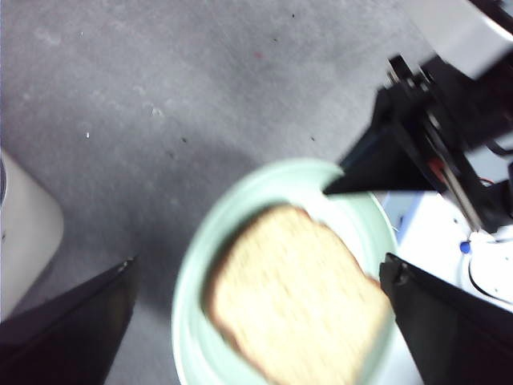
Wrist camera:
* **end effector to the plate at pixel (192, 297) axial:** 6 cm.
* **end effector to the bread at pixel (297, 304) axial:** 7 cm.
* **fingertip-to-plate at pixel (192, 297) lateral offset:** 4 cm left.
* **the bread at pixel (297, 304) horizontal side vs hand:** Right.
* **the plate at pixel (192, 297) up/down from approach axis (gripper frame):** 6 cm down.
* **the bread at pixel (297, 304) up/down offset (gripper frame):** 7 cm down.
